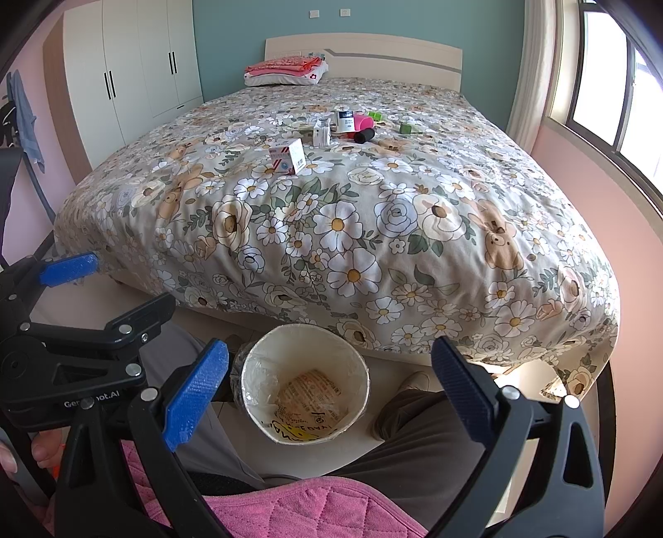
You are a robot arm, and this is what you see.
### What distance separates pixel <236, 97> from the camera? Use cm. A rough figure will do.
137 cm

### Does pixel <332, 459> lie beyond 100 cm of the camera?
no

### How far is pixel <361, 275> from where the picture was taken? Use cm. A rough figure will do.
36 cm

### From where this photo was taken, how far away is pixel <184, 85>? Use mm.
1829 mm

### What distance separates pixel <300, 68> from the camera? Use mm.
1463 mm

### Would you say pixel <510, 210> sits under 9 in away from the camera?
no

